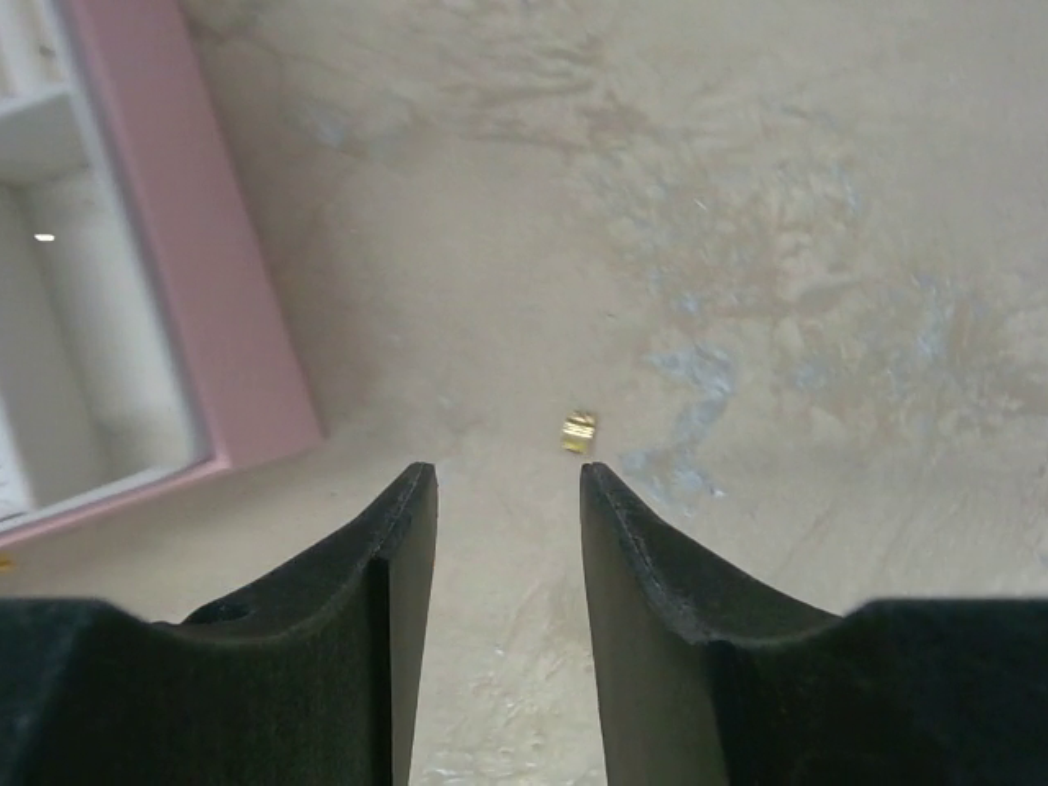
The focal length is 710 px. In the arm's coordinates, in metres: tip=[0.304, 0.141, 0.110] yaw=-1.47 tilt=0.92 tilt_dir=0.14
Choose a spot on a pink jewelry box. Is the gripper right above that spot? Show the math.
Pink jewelry box: at (49, 180)
Spot straight below the gripper: (528, 454)
Error right in the picture: about -0.141 m
Error up in the picture: about 0.085 m
Picture right, in the arm's axes = (cos(yaw), sin(yaw)) = (cos(-1.47), sin(-1.47)) = (0.101, -0.995)
Picture up, in the arm's axes = (-sin(yaw), cos(yaw)) = (0.995, 0.101)
Move = error right * picture right + error up * picture up = -0.141 * (0.101, -0.995) + 0.085 * (0.995, 0.101) = (0.070, 0.149) m
Target = tip + move = (0.304, 0.141) + (0.070, 0.149) = (0.374, 0.290) m
Distance to move = sqrt(0.070^2 + 0.149^2) = 0.165 m
Lined up (within 0.02 m)? 0.165 >= 0.02, so no
